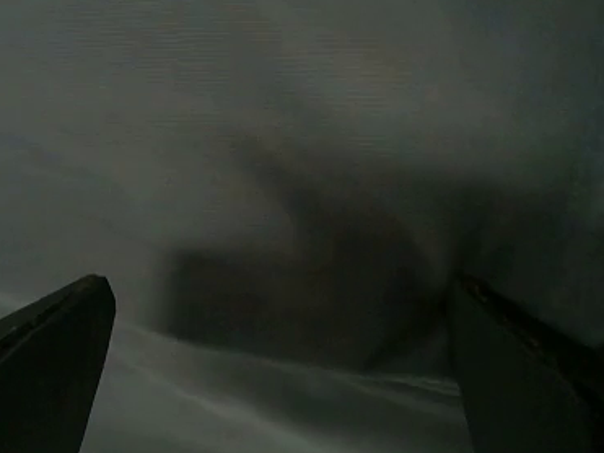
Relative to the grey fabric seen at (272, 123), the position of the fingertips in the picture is lower.
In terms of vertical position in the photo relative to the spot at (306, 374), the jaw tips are further up.
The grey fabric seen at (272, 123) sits 4 centimetres from the gripper's fingertips.
